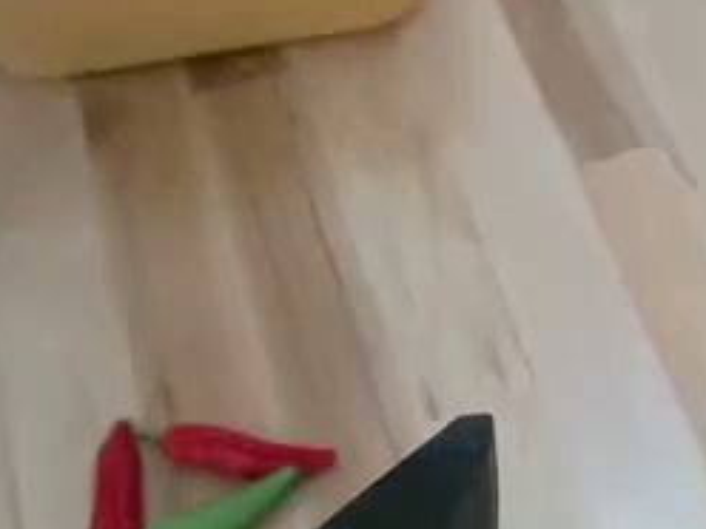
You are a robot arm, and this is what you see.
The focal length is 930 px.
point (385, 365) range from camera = 0.331 meters
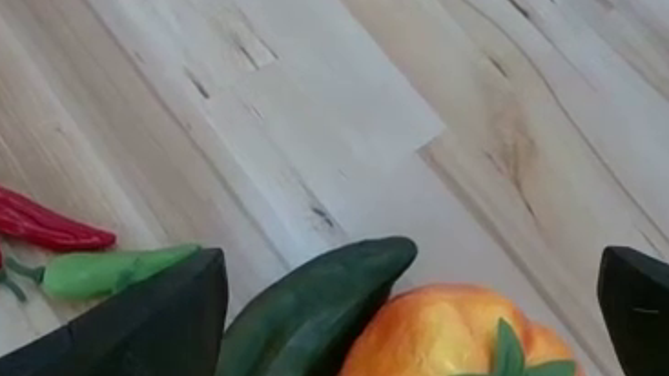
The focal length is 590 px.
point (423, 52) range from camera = 0.283 meters
